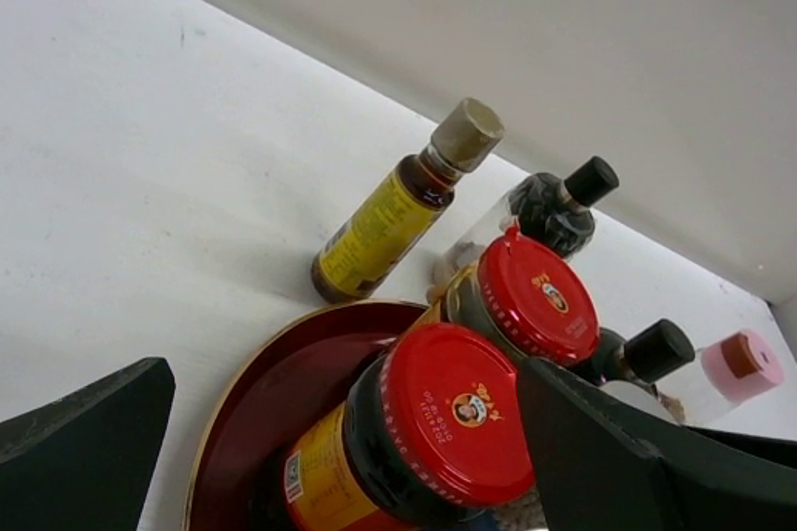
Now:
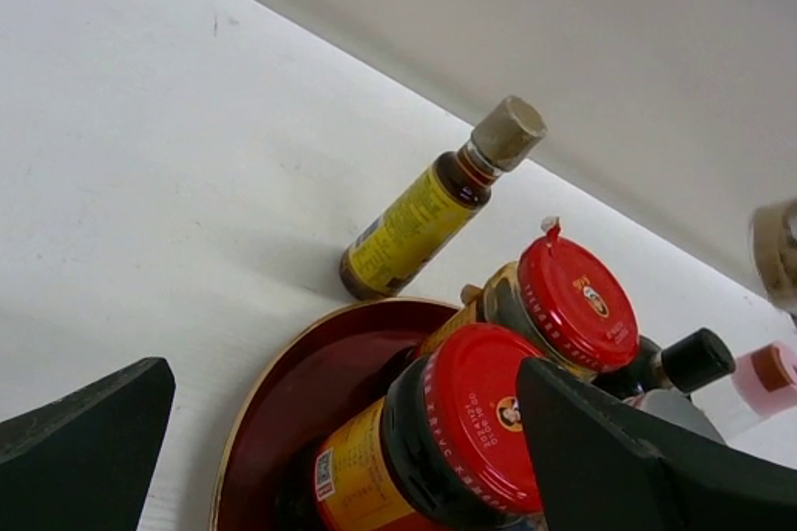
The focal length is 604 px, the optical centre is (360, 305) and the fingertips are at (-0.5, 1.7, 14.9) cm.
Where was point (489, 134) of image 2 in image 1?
[448, 136]
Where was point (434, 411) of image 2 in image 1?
[390, 410]
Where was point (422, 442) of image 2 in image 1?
[379, 441]
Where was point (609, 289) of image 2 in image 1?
[568, 285]
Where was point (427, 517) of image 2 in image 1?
[390, 514]
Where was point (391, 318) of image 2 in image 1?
[363, 320]
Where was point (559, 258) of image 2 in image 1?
[518, 256]
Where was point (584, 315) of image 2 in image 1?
[543, 312]
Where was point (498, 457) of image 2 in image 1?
[453, 453]
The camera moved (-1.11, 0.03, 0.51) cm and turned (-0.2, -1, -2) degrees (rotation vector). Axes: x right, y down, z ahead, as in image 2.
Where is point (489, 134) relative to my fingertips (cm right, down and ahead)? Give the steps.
In image 1: (448, 136)
Lens distortion: small
Corrected for the turn = (448, 136) rotated by (0.2, 1, 2) degrees = (465, 137)
Parallax in x = 465 − 489 = -24 px
Pixels from centre = 465 − 360 = 105 px
Depth = (focal length × move right − pixels from centre × move ahead) / parallax = (604 × (-1.11) − 105 × 0.51) / (-24) = (-670.44 − 53.55) / (-24) = -723.99 / (-24) = 30.2 cm
Right of the camera = (x − centre x) × depth / focal length = (489 − 360) × 30.2 / 604 = 6.4 cm
Down from the camera = (y − centre y) × depth / focal length = (134 − 305) × 30.2 / 604 = -8.5 cm
From the fingertips = (right, down, depth) − fingertips = (6.4, -8.5, 30.2) − (-0.5, 1.7, 14.9) = (6.9, -10.2, 15.3) cm
Between the fingers? no
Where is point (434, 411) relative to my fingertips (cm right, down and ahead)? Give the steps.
In image 1: (390, 410)
Lens distortion: small
Corrected for the turn = (390, 410) rotated by (0.2, 1, 2) degrees = (397, 409)
Parallax in x = 397 − 434 = -37 px
Pixels from centre = 397 − 360 = 37 px
Depth = (focal length × move right − pixels from centre × move ahead) / parallax = (604 × (-1.11) − 37 × 0.51) / (-37) = (-670.44 − 18.87) / (-37) = -689.31 / (-37) = 18.6 cm
Right of the camera = (x − centre x) × depth / focal length = (434 − 360) × 18.6 / 604 = 2.3 cm
Down from the camera = (y − centre y) × depth / focal length = (411 − 305) × 18.6 / 604 = 3.3 cm
From the fingertips = (right, down, depth) − fingertips = (2.3, 3.3, 18.6) − (-0.5, 1.7, 14.9) = (2.8, 1.6, 3.7) cm
Between the fingers? no
